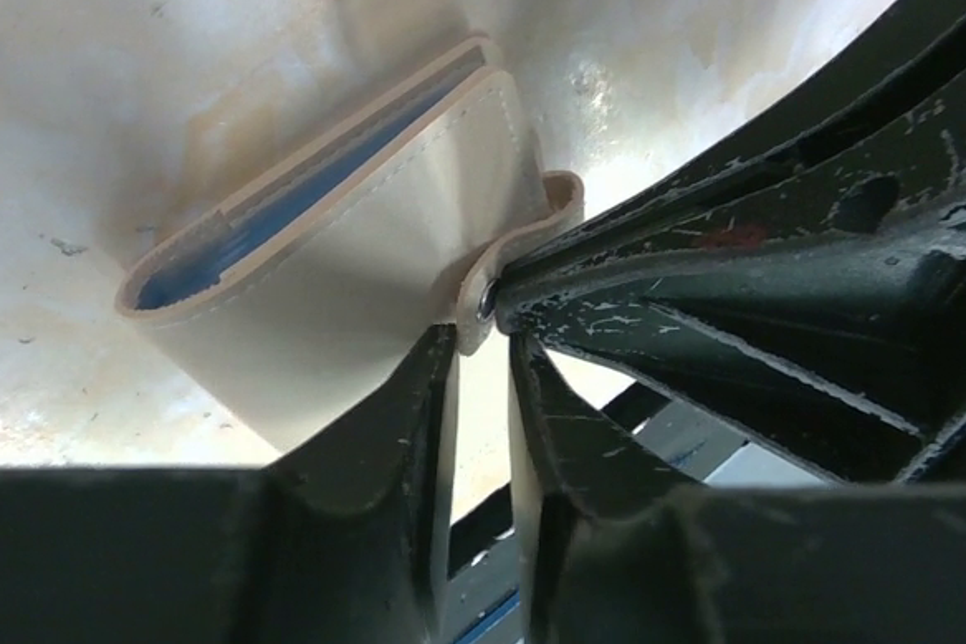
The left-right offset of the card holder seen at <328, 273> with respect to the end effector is 2.5 cm to the left.
